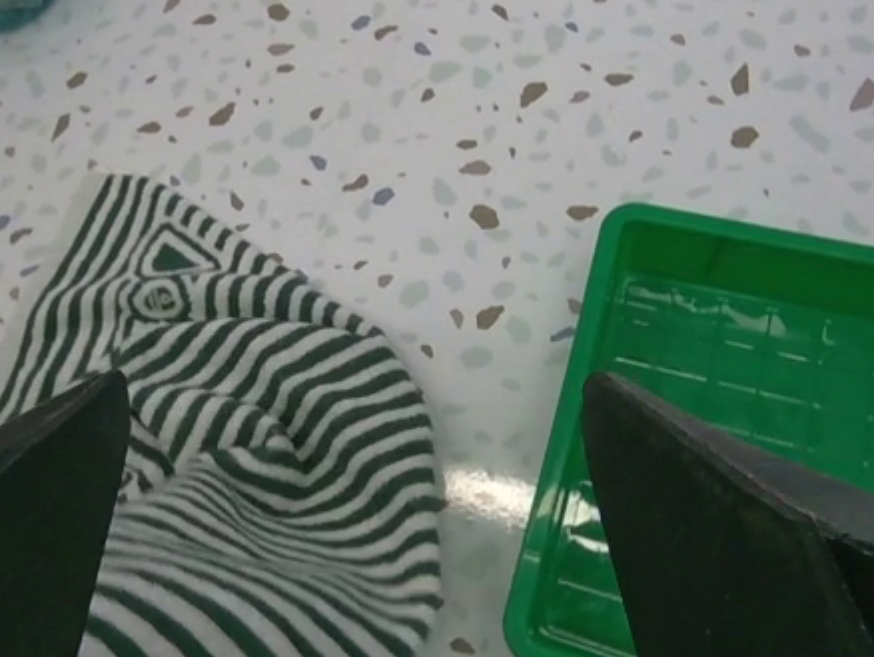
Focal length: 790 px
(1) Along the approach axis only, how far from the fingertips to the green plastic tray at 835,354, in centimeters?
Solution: 17.5 cm in the pointing direction.
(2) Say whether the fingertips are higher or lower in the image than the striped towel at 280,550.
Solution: The fingertips are higher in the image.
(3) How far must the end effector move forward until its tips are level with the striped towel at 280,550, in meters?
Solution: Around 0.082 m forward.
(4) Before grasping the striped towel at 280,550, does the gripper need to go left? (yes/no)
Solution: Yes.
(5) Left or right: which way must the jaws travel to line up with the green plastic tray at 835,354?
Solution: Right, as far as I can tell.
